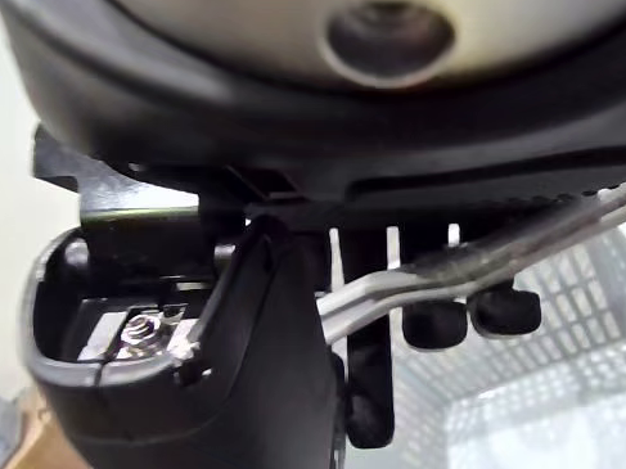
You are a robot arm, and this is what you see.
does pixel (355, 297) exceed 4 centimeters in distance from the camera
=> Yes
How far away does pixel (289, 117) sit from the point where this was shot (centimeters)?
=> I'd estimate 4.9 centimeters.
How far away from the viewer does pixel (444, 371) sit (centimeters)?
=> 37.2 centimeters or so.
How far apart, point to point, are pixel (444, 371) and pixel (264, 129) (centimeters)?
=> Best guess: 38.2 centimeters.
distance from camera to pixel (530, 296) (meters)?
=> 0.109 meters or so.
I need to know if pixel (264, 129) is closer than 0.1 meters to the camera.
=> Yes
